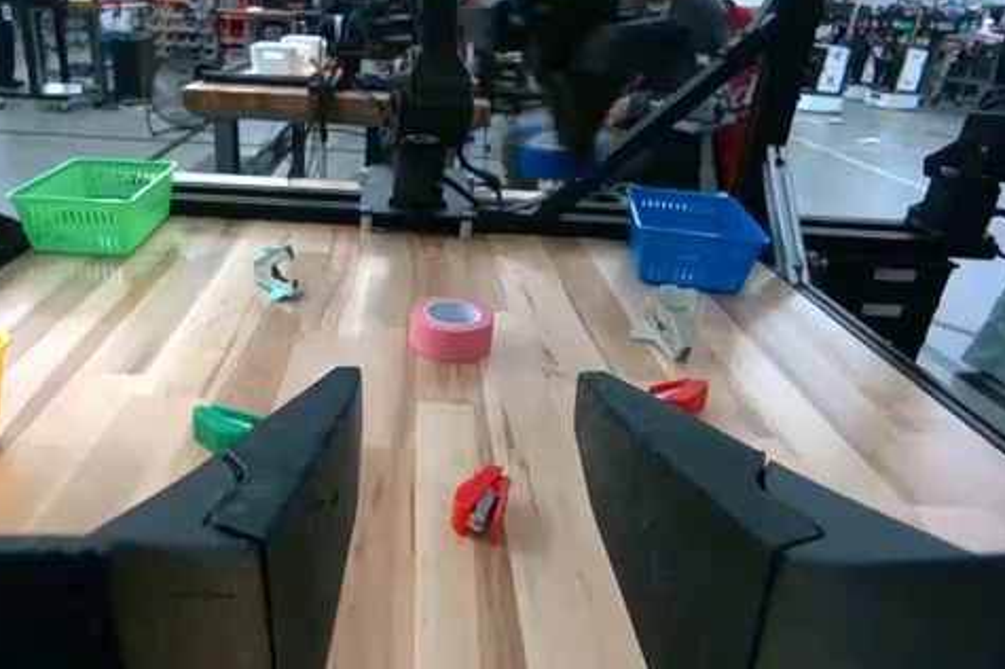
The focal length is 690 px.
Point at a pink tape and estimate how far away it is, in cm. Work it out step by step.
Location: (451, 320)
Endpoints: (409, 329), (491, 329)
Size in pixels = 491 - 409 = 82 px
Actual size ≈ 5.9 cm
Depth = focal length * actual size / size in pixels = 690 * 5.9 / 82 = 49.6 cm
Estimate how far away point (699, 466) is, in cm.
7.3
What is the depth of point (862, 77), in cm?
395.2
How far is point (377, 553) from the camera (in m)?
0.32
